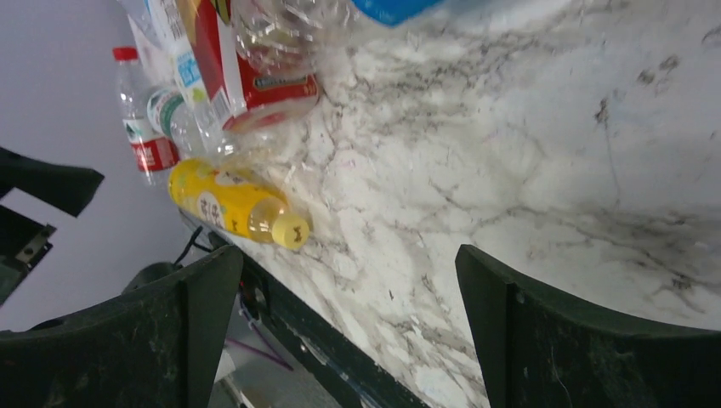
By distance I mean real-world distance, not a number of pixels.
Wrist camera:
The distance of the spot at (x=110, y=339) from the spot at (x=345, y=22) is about 0.211 m.
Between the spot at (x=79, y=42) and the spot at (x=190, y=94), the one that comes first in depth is the spot at (x=190, y=94).
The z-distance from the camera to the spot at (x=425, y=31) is 0.186 m.
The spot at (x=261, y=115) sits 0.243 m from the camera.
